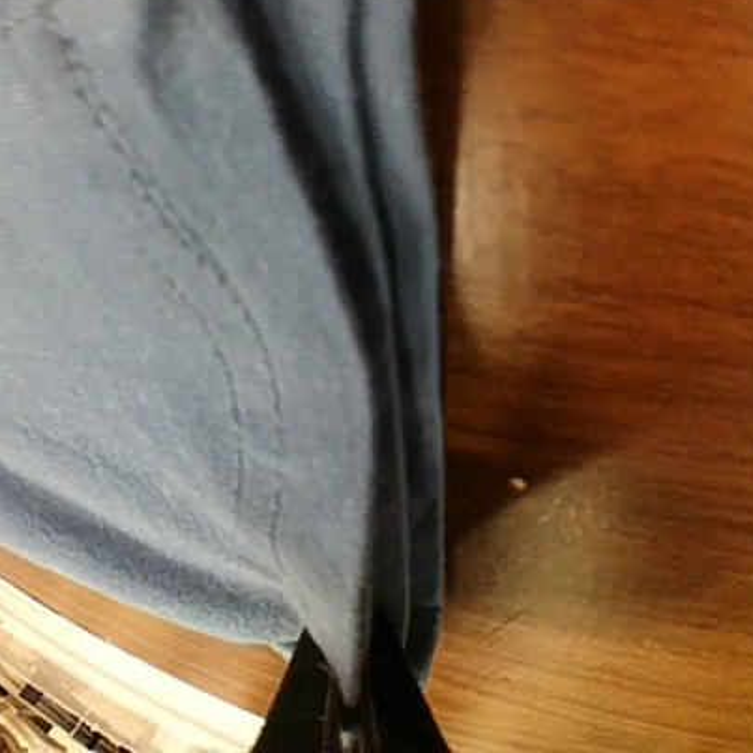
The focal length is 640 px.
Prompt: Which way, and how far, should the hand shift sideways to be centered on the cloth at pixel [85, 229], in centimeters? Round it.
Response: left: 3 cm

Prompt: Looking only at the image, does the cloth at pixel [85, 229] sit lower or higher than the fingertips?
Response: higher

